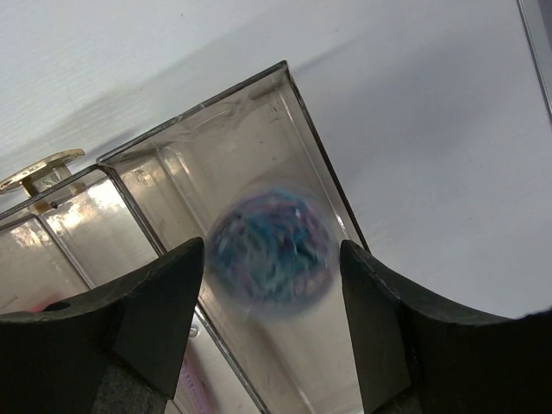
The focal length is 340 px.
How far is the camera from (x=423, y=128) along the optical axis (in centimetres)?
19.2

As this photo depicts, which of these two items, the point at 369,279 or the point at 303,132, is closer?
the point at 369,279

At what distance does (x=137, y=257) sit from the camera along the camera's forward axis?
0.202 metres

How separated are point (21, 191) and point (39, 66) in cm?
7.0

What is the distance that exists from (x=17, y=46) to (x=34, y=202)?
0.090 metres

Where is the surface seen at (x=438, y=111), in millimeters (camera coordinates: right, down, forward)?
(88, -53, 190)

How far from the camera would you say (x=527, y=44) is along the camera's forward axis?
0.602 ft

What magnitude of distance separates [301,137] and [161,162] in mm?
79

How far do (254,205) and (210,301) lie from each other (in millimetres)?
92

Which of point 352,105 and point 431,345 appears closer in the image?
point 431,345

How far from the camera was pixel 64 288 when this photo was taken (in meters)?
0.205

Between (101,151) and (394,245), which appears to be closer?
(101,151)

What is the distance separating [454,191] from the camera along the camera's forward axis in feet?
0.665

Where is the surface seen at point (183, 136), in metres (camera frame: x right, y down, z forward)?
(-0.054, -0.037, 0.185)

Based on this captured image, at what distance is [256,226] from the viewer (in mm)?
150

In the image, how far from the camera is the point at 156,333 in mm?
96

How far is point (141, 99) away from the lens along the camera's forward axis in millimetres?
179
